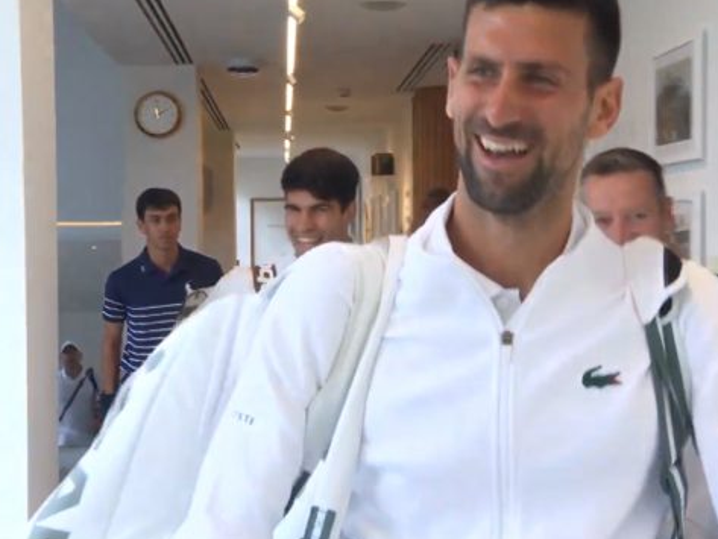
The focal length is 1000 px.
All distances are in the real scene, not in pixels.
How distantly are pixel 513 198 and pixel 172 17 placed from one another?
223 inches

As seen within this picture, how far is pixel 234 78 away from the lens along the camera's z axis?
8.90 meters

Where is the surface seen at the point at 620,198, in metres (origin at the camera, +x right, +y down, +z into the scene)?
(0.60, -0.16, 2.27)

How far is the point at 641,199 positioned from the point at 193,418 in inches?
52.4

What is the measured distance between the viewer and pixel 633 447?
108 centimetres

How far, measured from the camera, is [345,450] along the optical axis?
1.09 m

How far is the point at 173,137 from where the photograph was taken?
812cm

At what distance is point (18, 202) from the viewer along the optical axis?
8.75 ft

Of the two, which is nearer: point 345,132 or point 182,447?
point 182,447

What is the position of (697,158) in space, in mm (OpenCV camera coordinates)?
(885, -290, 2594)

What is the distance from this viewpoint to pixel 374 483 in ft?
3.70

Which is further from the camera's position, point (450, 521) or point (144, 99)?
point (144, 99)

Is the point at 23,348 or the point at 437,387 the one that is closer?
the point at 437,387

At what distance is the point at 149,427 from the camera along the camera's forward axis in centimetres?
131

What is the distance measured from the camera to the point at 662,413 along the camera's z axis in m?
1.10

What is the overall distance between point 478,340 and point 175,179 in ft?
23.6

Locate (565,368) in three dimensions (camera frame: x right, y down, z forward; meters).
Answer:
(0.23, 0.11, 1.10)

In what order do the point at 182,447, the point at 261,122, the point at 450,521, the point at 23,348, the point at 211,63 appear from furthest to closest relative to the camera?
the point at 261,122 > the point at 211,63 > the point at 23,348 > the point at 182,447 > the point at 450,521

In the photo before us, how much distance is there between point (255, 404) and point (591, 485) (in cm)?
38

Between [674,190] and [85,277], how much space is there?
20.3 ft

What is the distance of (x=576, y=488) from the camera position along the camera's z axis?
1069mm

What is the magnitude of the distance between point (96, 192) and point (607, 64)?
771cm

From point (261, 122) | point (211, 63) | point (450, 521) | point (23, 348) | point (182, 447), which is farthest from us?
point (261, 122)
